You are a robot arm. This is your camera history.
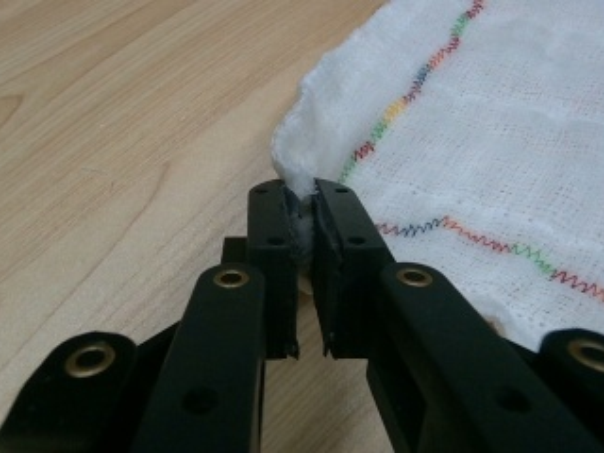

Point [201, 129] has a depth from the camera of 140 millimetres.
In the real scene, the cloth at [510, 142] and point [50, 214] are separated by 146 millimetres, point to point.
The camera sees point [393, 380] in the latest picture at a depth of 75 millimetres.
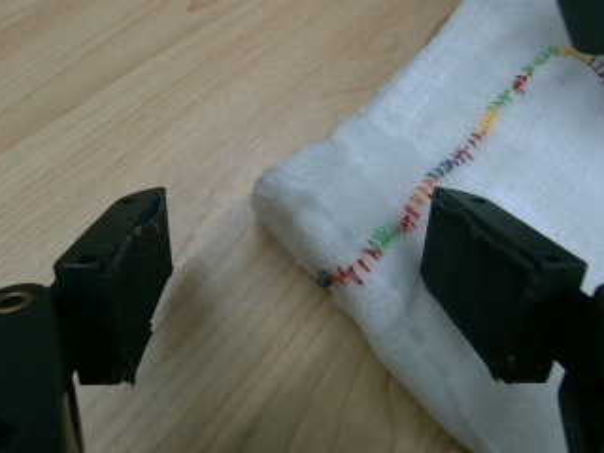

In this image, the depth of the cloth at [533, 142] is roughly 116 millimetres.
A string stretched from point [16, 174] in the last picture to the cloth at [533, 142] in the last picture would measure 150 millimetres.
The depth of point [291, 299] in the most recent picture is 110 millimetres.
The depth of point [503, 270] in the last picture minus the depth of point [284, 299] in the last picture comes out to -37 millimetres.
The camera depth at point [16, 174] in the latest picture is 118 millimetres.
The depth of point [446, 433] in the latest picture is 93 millimetres.
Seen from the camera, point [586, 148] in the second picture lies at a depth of 118 millimetres.
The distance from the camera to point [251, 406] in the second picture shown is 99 millimetres.
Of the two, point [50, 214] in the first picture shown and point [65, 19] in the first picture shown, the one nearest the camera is point [50, 214] in the first picture shown.
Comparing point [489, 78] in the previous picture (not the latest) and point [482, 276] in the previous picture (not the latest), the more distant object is point [489, 78] in the previous picture (not the latest).
